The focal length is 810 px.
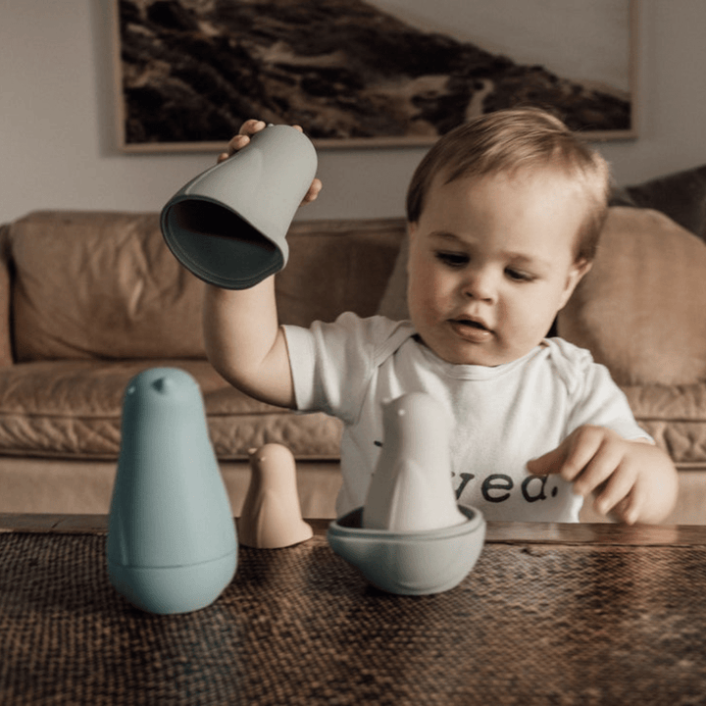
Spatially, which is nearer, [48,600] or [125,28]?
[48,600]

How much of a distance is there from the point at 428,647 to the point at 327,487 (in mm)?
1422

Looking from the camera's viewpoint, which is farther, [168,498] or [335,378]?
[335,378]

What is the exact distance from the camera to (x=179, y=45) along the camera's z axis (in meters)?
3.21

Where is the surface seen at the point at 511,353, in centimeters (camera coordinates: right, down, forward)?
(16, 0, 83)

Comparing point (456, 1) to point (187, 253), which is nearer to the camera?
point (187, 253)

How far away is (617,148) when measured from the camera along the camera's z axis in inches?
120

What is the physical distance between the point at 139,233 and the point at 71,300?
0.31m

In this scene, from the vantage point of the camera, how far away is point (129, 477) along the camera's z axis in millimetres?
454

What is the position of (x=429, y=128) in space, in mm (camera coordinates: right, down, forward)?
(296, -863, 3123)

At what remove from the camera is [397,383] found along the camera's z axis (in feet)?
2.87

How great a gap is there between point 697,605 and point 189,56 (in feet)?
10.3

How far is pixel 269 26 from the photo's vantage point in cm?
315

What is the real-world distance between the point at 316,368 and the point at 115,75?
110 inches

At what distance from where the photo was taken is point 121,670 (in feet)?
1.32

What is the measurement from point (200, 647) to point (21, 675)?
88 mm

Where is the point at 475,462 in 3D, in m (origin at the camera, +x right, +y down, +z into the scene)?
(0.13, 0.11, 0.84)

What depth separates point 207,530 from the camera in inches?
18.3

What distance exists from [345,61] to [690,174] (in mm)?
1381

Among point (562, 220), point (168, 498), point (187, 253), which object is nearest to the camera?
point (168, 498)

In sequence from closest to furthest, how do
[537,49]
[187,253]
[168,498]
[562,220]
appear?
[168,498], [187,253], [562,220], [537,49]

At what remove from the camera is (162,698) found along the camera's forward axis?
1.23 ft

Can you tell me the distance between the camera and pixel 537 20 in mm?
3027
